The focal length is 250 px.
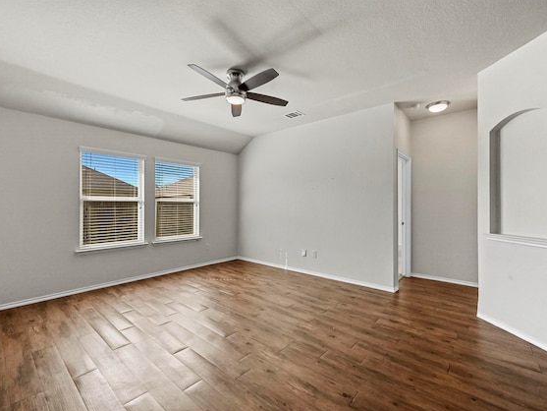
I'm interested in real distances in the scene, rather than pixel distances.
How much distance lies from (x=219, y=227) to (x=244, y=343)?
12.1ft

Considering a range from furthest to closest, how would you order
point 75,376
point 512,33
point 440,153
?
point 440,153 > point 512,33 > point 75,376

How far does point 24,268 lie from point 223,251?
3.36m

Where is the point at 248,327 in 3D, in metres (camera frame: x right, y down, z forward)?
(-0.27, 1.31, 2.73)

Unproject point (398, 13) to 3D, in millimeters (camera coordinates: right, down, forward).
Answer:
(1003, -1545, 2060)

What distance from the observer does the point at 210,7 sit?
1994 mm

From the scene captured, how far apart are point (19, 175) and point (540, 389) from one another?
18.8 feet

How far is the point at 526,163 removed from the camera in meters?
2.61

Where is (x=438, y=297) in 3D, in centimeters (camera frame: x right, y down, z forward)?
(233, 130, 360)

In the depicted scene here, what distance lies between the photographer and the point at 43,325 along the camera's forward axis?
2.77 meters

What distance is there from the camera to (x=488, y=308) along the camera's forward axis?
2886 millimetres

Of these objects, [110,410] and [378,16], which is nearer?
[110,410]

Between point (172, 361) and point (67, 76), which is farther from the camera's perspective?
point (67, 76)

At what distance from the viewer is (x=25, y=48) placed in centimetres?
245

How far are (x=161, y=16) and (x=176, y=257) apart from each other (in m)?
4.08

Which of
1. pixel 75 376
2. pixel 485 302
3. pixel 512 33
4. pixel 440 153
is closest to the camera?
pixel 75 376

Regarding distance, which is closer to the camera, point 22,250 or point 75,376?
point 75,376

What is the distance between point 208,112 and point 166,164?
4.83 feet

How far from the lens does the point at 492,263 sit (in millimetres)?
2869

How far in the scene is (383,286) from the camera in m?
3.90

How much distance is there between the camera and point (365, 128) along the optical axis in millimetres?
4130

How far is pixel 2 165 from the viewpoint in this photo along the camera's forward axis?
326 centimetres

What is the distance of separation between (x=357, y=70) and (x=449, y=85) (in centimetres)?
133
